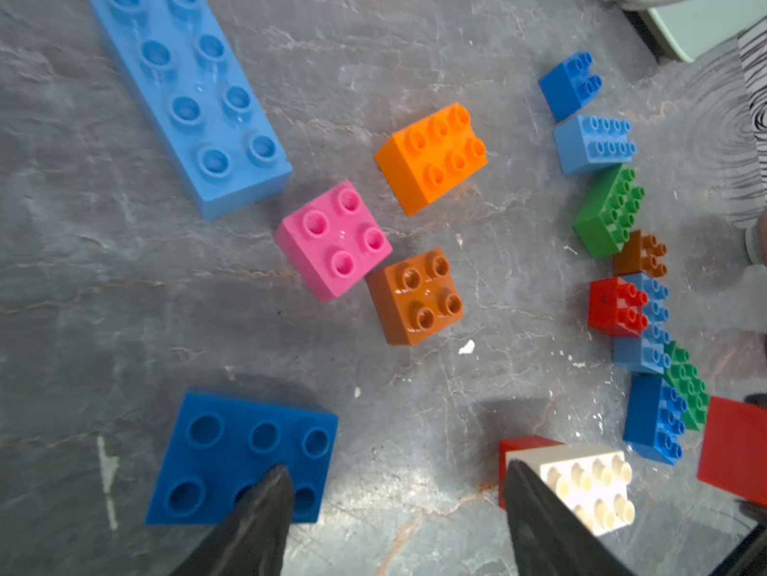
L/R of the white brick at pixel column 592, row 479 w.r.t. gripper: right
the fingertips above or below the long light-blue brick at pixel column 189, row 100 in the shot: below
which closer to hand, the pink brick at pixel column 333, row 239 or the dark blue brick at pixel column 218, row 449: the dark blue brick
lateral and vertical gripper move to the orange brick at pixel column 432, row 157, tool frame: 0.017 m right; 0.073 m up
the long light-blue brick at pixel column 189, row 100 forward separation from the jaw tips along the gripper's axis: 0.049 m
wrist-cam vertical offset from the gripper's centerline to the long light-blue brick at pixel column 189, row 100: 0.093 m up
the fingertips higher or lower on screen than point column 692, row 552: higher
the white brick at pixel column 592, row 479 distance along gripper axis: 0.029 m
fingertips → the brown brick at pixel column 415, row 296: 0.062 m
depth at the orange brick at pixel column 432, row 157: 0.147 m
